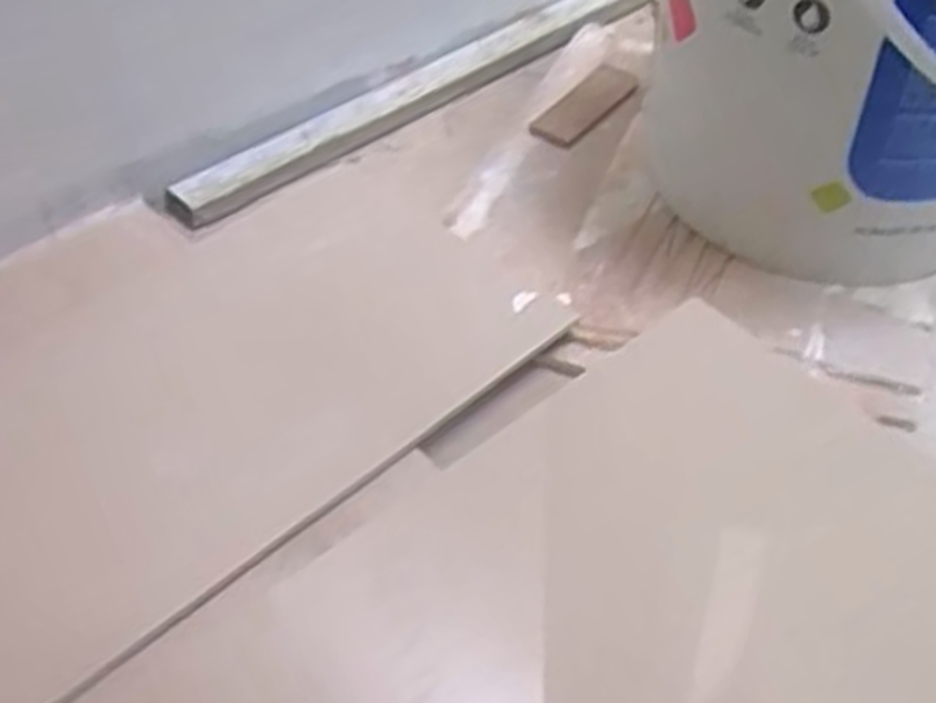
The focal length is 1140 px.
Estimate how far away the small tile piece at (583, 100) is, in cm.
89.9
